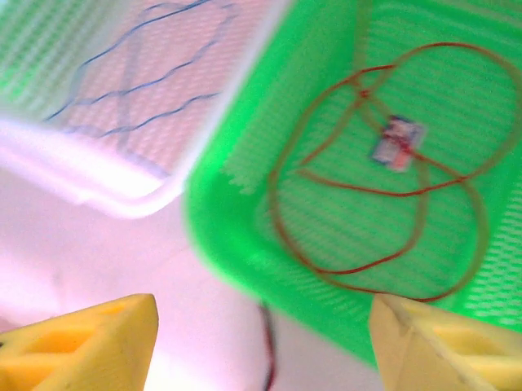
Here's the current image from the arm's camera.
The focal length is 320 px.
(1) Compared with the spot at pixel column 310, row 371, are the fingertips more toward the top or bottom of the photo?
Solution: top
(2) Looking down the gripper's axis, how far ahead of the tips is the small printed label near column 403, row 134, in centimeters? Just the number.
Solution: 24.0
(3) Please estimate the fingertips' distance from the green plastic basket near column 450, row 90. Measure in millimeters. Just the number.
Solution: 330
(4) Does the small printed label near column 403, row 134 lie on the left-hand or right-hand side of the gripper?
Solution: right
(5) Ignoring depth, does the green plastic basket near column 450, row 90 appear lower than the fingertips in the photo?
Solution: no
